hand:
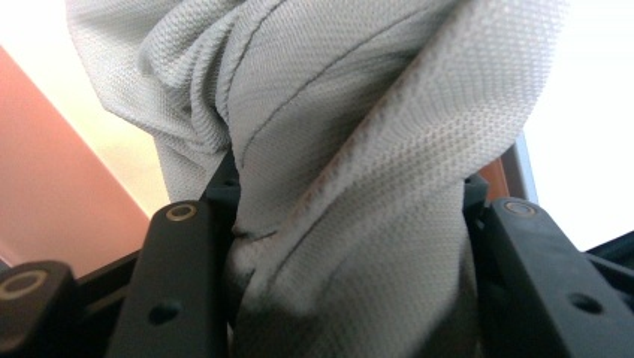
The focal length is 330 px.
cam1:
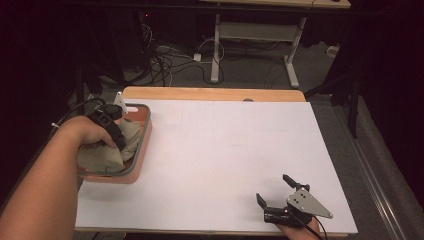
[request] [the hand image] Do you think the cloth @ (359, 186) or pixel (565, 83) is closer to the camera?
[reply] the cloth @ (359, 186)
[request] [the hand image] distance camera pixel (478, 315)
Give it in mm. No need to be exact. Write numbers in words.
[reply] seventy-two millimetres
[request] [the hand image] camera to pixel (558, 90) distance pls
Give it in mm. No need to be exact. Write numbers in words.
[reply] one hundred ninety-five millimetres
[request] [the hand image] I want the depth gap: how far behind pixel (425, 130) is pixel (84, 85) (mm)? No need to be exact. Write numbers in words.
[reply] one hundred eight millimetres
